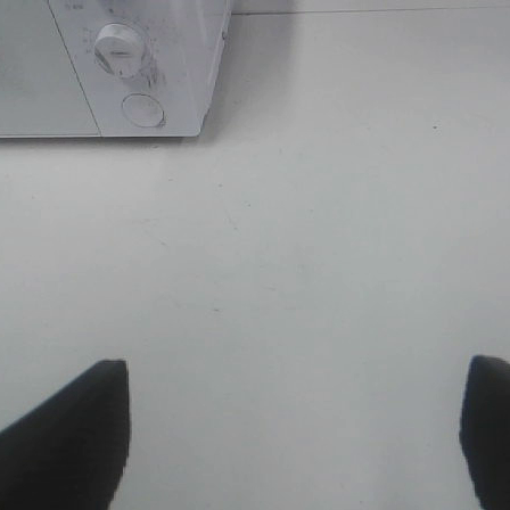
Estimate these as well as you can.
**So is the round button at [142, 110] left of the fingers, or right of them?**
Easy: left.

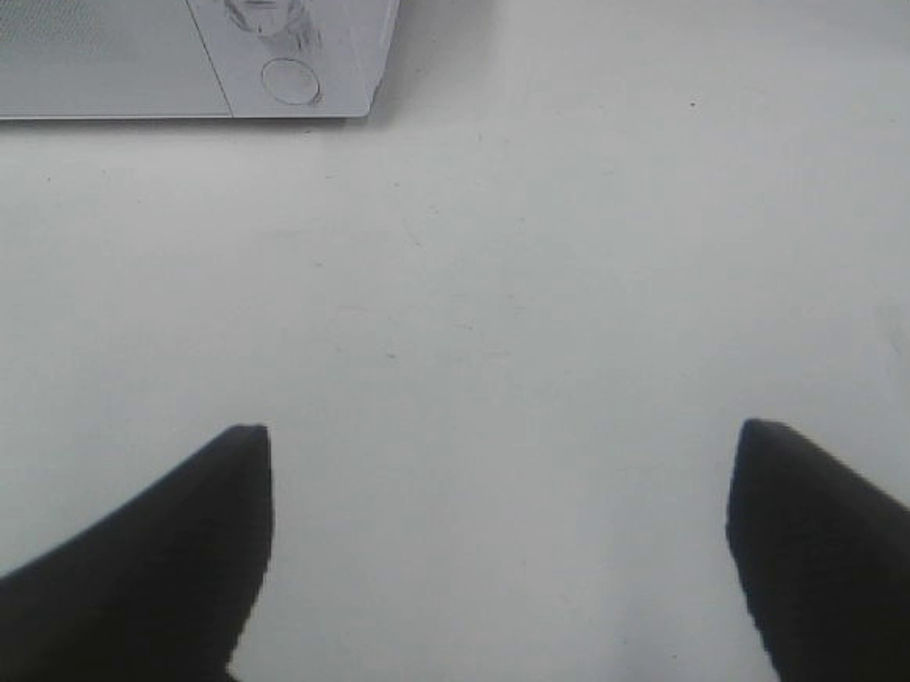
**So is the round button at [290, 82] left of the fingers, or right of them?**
Easy: left.

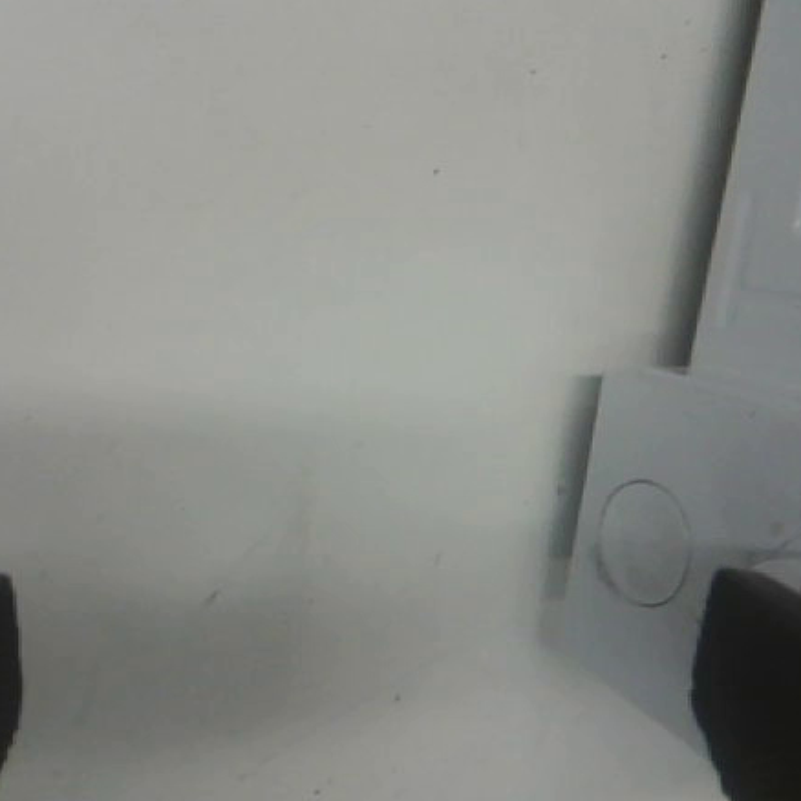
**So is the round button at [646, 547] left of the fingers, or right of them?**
Easy: right.

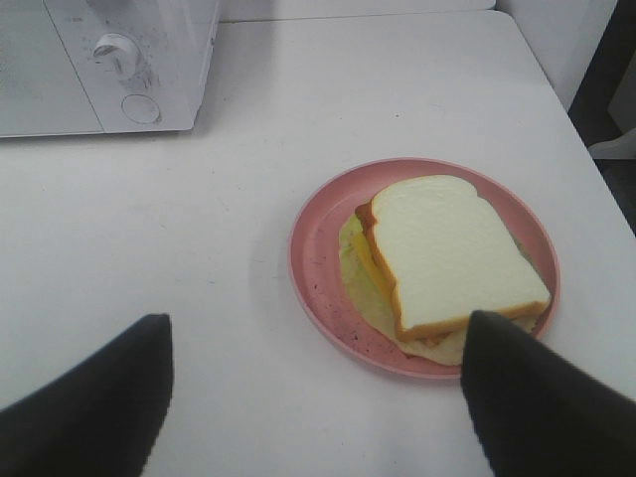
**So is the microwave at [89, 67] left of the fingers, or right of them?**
Easy: left.

